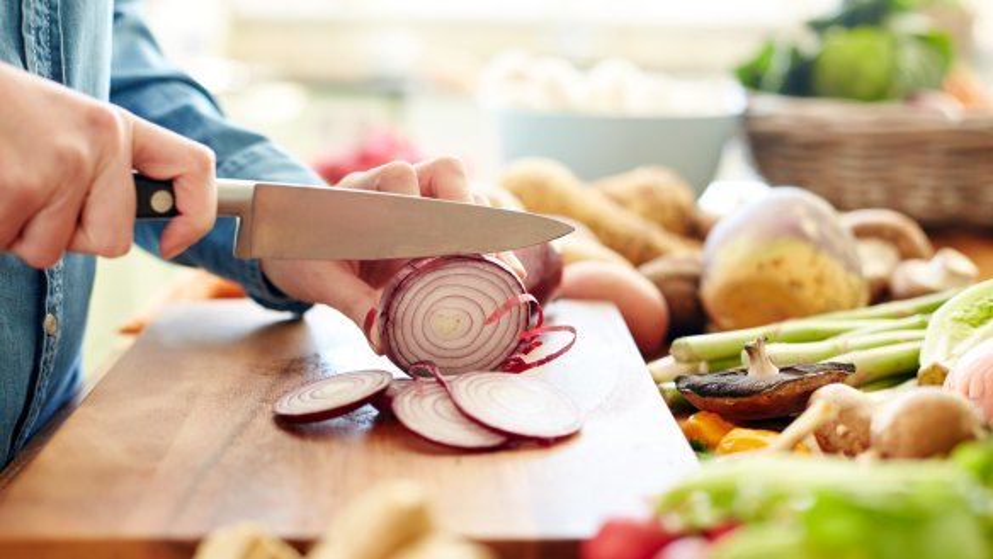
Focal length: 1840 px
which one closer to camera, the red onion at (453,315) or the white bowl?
the red onion
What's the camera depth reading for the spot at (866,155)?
5.2 ft
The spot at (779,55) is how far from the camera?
5.8 ft
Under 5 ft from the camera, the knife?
yep
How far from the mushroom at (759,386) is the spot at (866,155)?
2.2 ft
